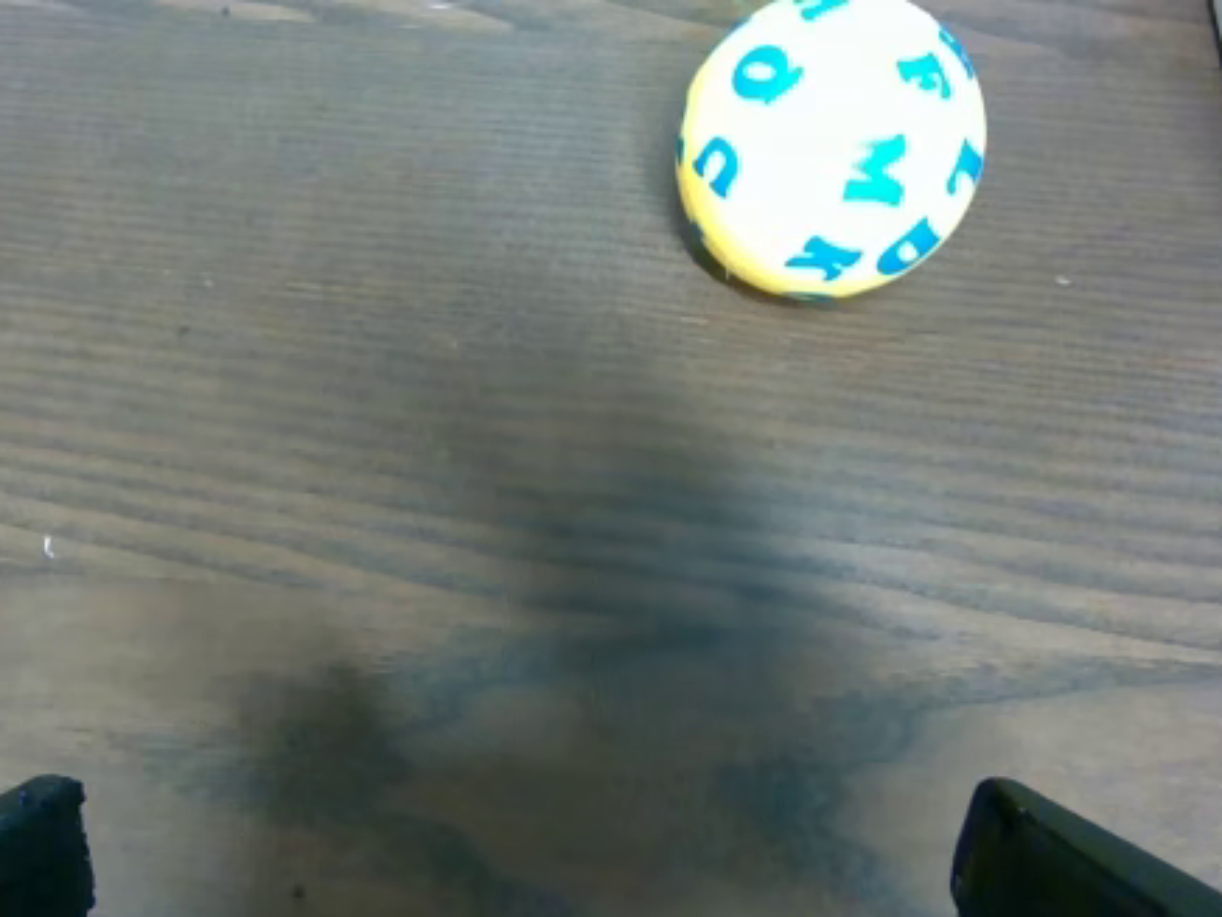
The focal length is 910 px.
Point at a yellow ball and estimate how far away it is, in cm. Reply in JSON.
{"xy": [833, 121], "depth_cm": 17.4}
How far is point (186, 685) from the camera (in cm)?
19.0
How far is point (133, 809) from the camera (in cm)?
17.9
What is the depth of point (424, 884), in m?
0.172
